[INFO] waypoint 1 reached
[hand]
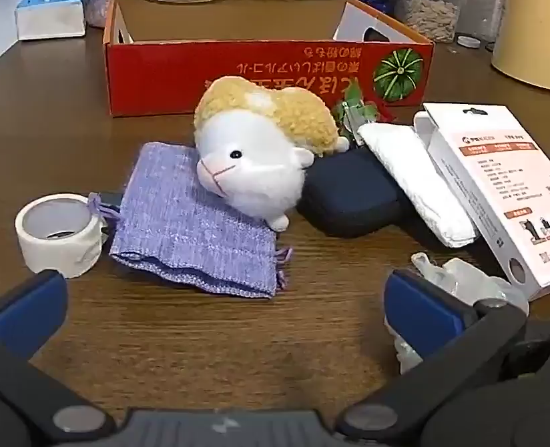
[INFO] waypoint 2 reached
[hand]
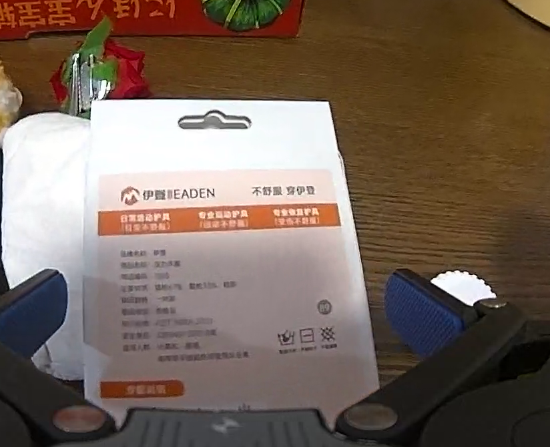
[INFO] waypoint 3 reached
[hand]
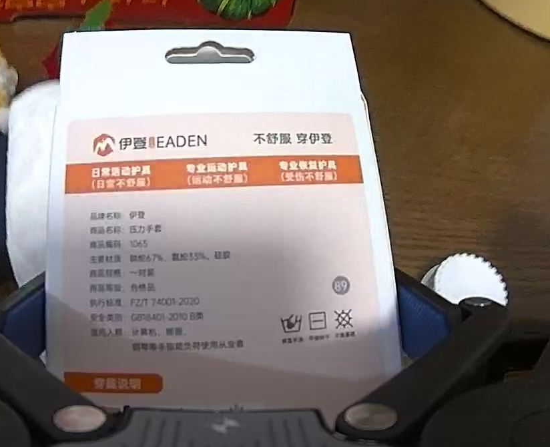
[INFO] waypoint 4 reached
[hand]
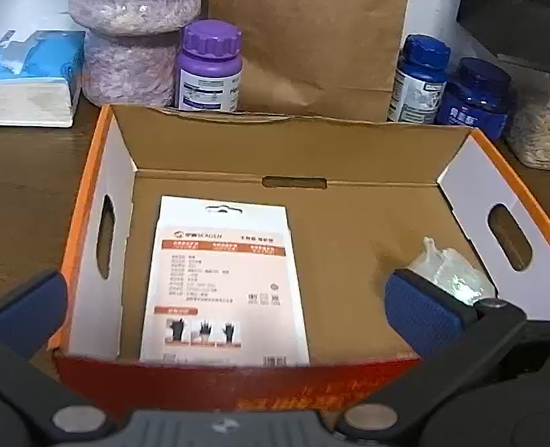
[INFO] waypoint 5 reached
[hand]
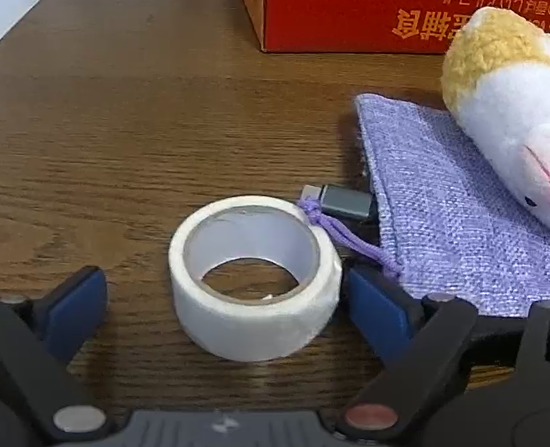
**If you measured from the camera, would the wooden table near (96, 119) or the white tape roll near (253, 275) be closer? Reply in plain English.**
Weighing the wooden table near (96, 119) against the white tape roll near (253, 275) for camera distance, the nearer is the white tape roll.

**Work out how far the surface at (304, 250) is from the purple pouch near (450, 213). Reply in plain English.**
The segment joining the surface at (304, 250) and the purple pouch near (450, 213) has a length of 2.1 inches.

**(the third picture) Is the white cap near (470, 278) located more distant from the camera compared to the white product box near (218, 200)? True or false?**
true

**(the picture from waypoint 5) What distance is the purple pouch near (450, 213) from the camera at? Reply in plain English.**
The estimated depth of the purple pouch near (450, 213) from the camera is 6.6 inches.

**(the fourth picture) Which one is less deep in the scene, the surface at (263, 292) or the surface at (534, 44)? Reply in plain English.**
Comparing the surface at (263, 292) with the surface at (534, 44), the nearer to the camera is the surface at (263, 292).

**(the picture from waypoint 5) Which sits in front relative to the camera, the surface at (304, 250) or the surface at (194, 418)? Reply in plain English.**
Weighing the surface at (304, 250) against the surface at (194, 418) for camera distance, the nearer is the surface at (194, 418).

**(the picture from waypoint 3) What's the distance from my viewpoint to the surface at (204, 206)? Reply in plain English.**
The estimated depth of the surface at (204, 206) from the camera is 4.9 inches.

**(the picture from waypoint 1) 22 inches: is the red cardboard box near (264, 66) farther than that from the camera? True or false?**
false

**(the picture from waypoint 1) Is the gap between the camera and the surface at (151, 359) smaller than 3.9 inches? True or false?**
false

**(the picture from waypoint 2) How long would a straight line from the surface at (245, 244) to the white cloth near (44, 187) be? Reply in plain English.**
As the crow flies, the surface at (245, 244) to the white cloth near (44, 187) is 3.3 inches.

